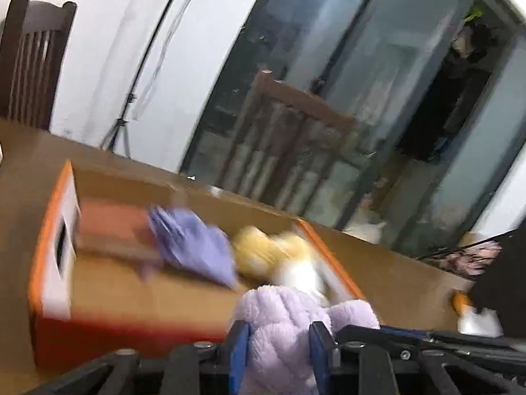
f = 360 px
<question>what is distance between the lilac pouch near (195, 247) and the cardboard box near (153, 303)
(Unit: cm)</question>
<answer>8.0 cm</answer>
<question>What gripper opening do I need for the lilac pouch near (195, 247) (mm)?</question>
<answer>59 mm</answer>
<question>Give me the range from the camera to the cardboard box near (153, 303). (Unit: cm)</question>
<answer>33.0 cm</answer>
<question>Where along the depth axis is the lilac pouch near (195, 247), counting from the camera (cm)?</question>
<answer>37.9 cm</answer>
